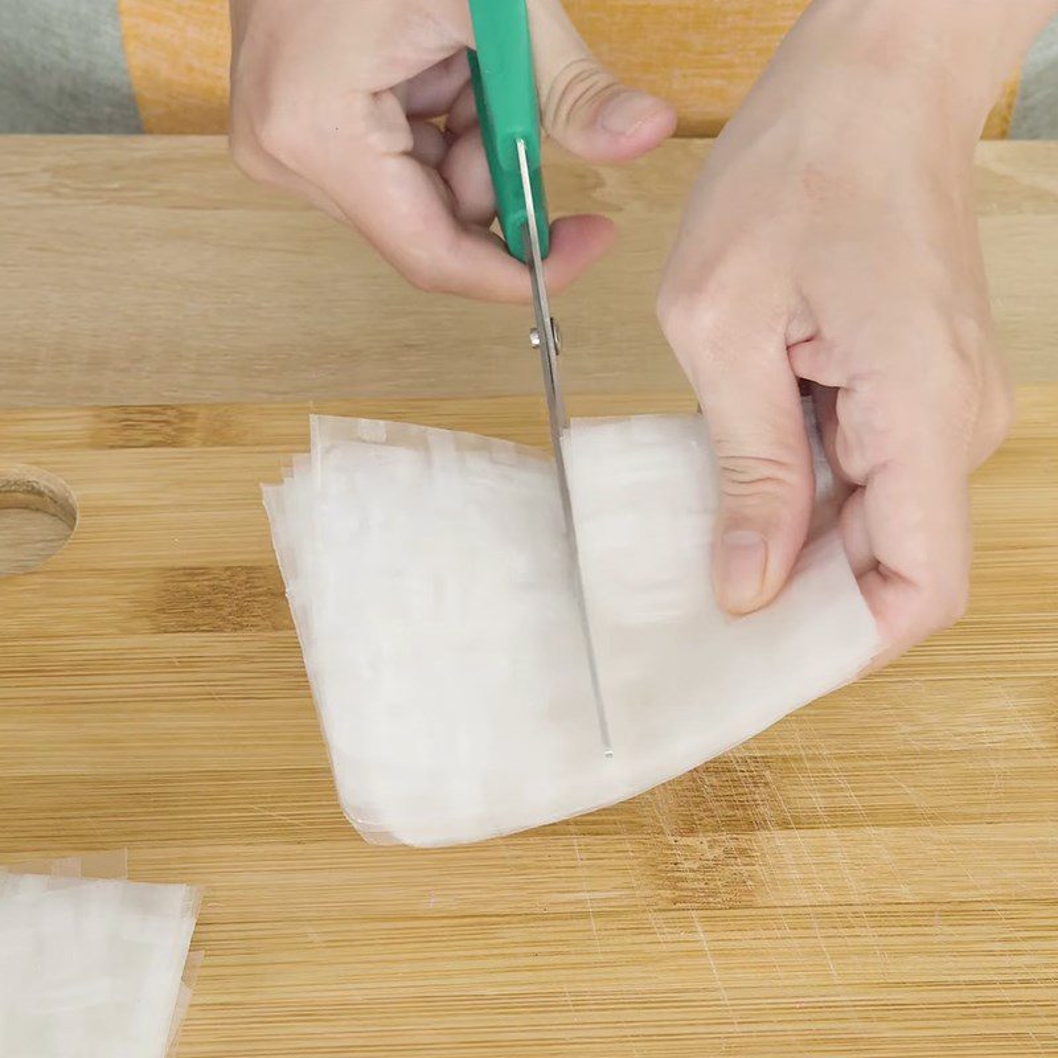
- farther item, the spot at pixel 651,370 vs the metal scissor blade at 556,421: spot at pixel 651,370
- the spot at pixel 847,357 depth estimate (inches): 14.7
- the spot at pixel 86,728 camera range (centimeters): 38.7
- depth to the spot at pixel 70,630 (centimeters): 40.2
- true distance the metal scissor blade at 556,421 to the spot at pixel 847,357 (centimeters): 6.2
